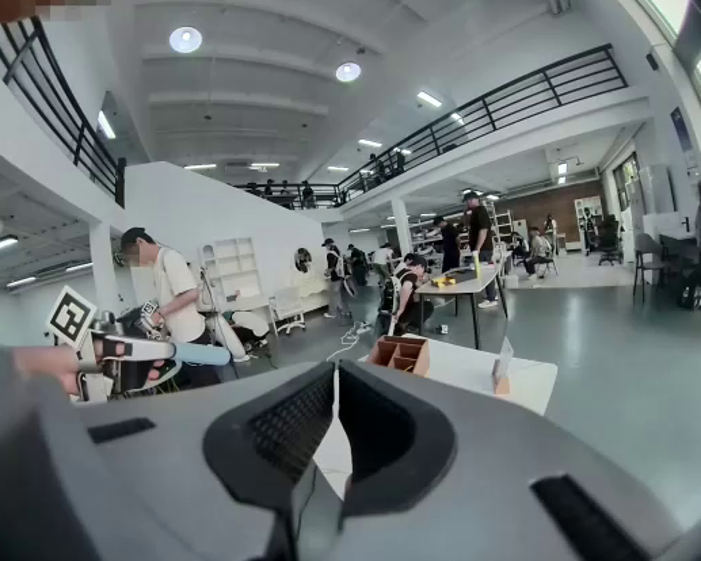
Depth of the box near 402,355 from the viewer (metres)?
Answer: The camera's distance to the box near 402,355 comes out to 0.74 m.
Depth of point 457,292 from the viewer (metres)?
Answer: The camera's distance to point 457,292 comes out to 1.62 m.
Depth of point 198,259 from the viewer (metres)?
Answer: The camera's distance to point 198,259 comes out to 3.06 m.
